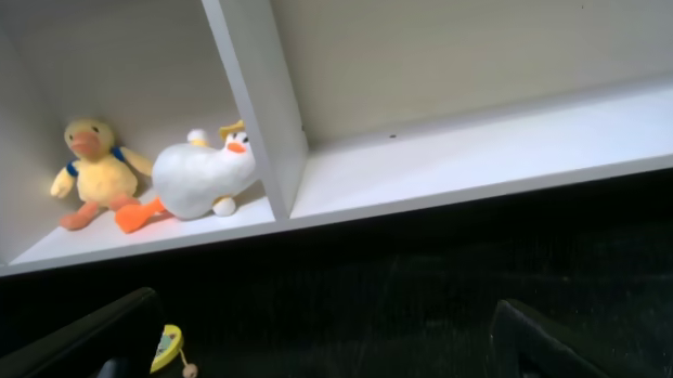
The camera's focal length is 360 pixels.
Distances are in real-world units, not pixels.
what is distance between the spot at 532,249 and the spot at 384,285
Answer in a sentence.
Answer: A string stretched from the spot at 532,249 to the spot at 384,285 would measure 14.7 cm.
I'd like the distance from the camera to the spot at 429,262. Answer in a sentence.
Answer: In this image, the depth of the spot at 429,262 is roughly 35.8 cm.
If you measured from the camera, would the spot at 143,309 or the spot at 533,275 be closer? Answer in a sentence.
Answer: Depth-wise, of the spot at 143,309 and the spot at 533,275, the nearer is the spot at 143,309.
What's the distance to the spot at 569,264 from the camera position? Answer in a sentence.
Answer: Measured from the camera, the spot at 569,264 is 31.9 cm away.
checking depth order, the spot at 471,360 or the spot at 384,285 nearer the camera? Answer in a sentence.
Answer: Measured from the camera, the closer of the spot at 471,360 and the spot at 384,285 is the spot at 471,360.
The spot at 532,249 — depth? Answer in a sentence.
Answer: In this image, the depth of the spot at 532,249 is roughly 34.4 cm.
